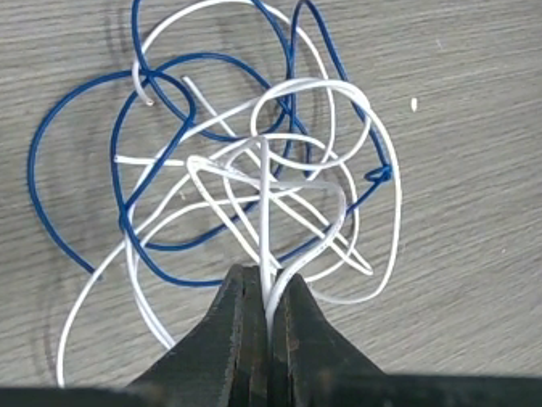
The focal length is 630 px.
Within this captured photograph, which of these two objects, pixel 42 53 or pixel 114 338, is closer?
pixel 42 53

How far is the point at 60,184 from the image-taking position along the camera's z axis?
210mm

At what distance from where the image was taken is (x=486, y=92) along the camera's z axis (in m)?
0.298

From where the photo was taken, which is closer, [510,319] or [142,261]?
[142,261]

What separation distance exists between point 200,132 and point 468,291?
164mm

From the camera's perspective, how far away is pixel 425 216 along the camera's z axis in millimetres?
290

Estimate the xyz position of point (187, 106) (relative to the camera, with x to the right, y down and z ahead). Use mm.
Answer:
(-30, -35, 228)

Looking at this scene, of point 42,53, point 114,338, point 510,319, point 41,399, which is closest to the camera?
point 41,399

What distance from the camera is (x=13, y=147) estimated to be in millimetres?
201

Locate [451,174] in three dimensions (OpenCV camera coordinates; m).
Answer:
(0.084, -0.014, 0.294)

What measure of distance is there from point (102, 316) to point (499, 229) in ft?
0.652

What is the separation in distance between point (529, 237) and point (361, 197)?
115mm

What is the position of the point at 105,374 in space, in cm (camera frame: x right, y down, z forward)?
(-5.9, 6.1, 22.6)

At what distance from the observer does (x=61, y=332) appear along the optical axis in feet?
0.710

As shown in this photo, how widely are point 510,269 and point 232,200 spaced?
0.555ft

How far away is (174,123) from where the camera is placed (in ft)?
0.742

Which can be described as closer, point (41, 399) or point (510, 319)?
point (41, 399)

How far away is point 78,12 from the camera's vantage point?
0.675 ft

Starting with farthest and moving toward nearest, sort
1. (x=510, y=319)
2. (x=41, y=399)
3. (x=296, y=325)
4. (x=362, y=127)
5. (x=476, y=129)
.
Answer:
(x=510, y=319)
(x=476, y=129)
(x=362, y=127)
(x=296, y=325)
(x=41, y=399)

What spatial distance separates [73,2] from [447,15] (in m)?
0.163

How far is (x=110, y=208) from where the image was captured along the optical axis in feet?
0.719

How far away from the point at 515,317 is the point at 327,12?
190 millimetres

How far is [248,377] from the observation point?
0.273ft
